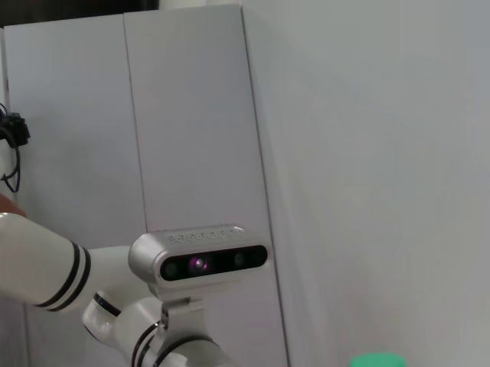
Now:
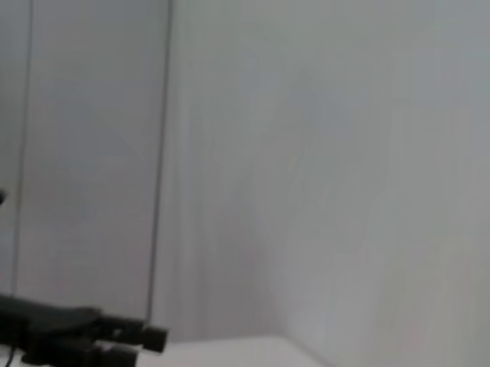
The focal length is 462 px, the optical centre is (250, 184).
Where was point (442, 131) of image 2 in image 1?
out of view
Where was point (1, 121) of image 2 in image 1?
[138, 223]
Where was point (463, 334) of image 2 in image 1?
out of view
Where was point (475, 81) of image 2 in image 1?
out of view
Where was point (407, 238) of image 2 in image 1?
out of view
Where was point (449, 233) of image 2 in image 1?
out of view
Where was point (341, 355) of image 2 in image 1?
out of view
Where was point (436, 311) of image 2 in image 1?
out of view
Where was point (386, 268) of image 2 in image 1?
out of view
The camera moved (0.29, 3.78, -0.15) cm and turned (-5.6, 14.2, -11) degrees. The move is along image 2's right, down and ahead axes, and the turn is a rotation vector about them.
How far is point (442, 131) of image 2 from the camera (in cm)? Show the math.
Match in image 1: out of view, so can't triangulate
Depth ≈ 50.9 cm
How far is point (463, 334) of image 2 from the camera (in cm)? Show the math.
Match in image 1: out of view, so can't triangulate
Depth ≈ 47.7 cm
